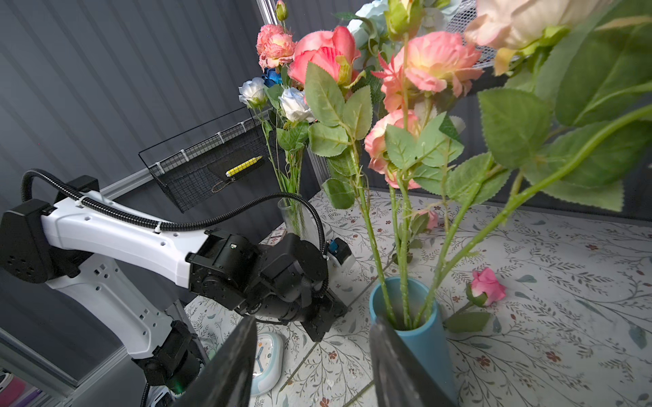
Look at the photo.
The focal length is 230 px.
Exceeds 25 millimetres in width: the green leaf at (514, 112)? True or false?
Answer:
True
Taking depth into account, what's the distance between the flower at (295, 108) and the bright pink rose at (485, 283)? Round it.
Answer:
0.46 metres
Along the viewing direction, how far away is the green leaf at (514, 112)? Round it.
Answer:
0.12 metres
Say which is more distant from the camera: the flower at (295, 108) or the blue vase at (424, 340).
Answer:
The flower
